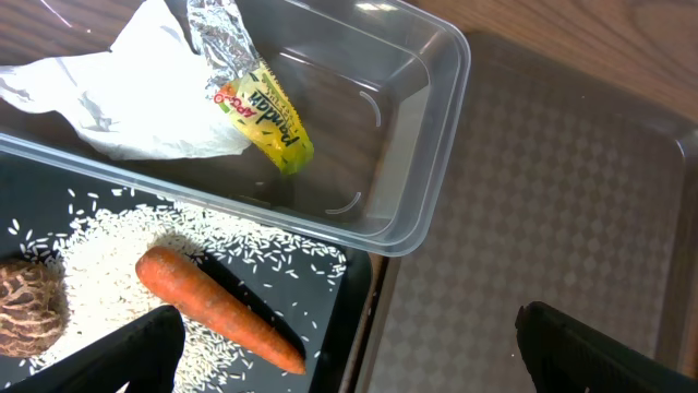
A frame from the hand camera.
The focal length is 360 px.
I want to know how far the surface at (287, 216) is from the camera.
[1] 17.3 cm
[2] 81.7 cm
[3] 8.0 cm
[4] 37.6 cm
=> 1
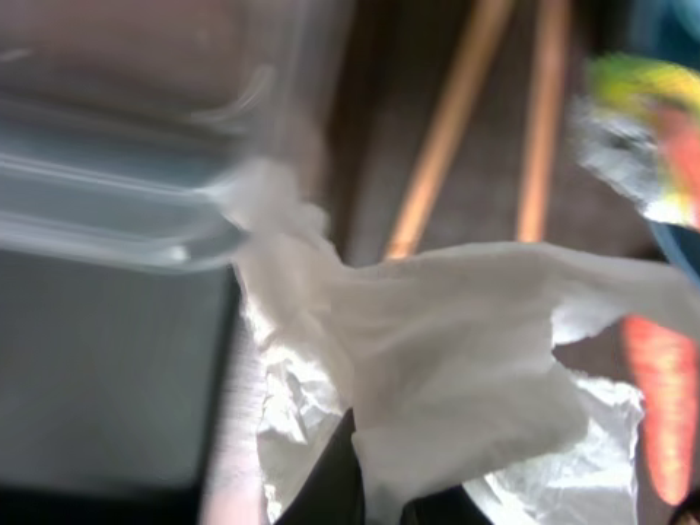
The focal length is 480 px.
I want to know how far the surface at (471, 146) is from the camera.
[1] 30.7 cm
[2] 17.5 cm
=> 2
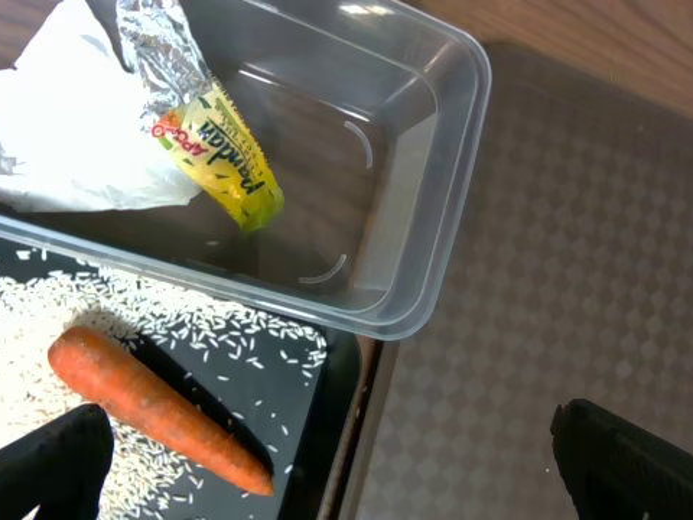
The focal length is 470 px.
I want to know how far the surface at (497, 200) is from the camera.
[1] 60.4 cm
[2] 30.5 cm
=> 2
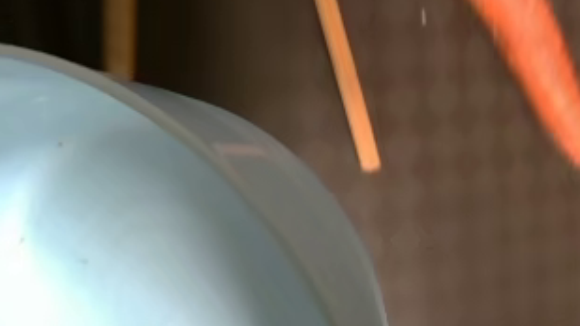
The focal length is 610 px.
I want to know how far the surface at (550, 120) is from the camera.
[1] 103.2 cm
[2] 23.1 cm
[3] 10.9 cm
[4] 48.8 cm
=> 2
